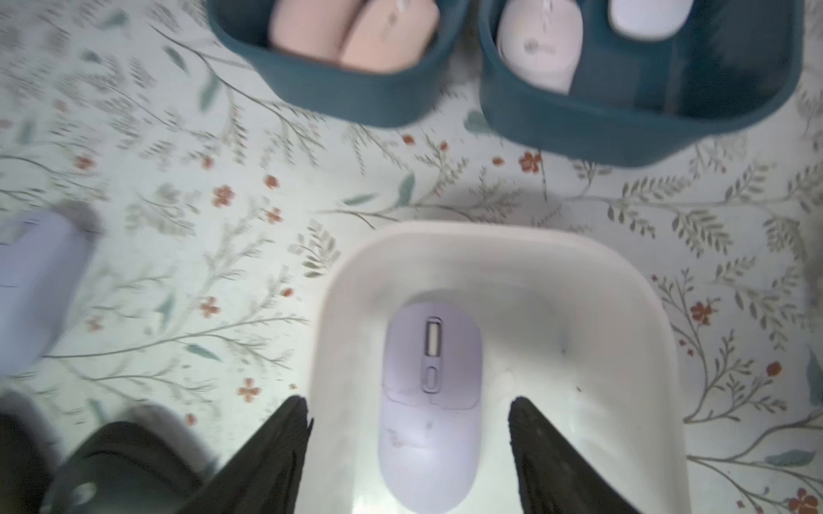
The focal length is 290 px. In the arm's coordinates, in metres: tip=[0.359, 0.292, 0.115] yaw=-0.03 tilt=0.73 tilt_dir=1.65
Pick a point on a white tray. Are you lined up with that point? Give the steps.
White tray: at (564, 307)
Spot straight below the gripper: (422, 375)
Gap right in the picture ≈ 0.095 m
Gap up in the picture ≈ 0.042 m
Picture right, in the arm's axes = (cos(yaw), sin(yaw)) = (cos(-0.03), sin(-0.03)) = (1.000, -0.030)
Picture up, in the arm's axes = (-sin(yaw), cos(yaw)) = (0.030, 1.000)
Move = gap right · picture right + gap up · picture up = 0.095 · (1.000, -0.030) + 0.042 · (0.030, 1.000) = (0.096, 0.039) m
Goal = tip + move = (0.359, 0.292) + (0.096, 0.039) = (0.455, 0.331) m
Distance to move = √(0.096² + 0.039²) = 0.104 m
Lined up (within 0.02 m)? 0.104 ≥ 0.02, so no
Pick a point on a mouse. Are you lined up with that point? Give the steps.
Mouse: at (647, 20)
Spot straight below the gripper: (422, 375)
Gap right in the picture ≈ 0.169 m
Gap up in the picture ≈ 0.237 m
Picture right, in the arm's axes = (cos(yaw), sin(yaw)) = (cos(-0.03), sin(-0.03)) = (1.000, -0.030)
Picture up, in the arm's axes = (-sin(yaw), cos(yaw)) = (0.030, 1.000)
Move = gap right · picture right + gap up · picture up = 0.169 · (1.000, -0.030) + 0.237 · (0.030, 1.000) = (0.176, 0.232) m
Goal = tip + move = (0.359, 0.292) + (0.176, 0.232) = (0.535, 0.524) m
Distance to move = √(0.176² + 0.232²) = 0.291 m
Lined up (within 0.02 m)? 0.291 ≥ 0.02, so no
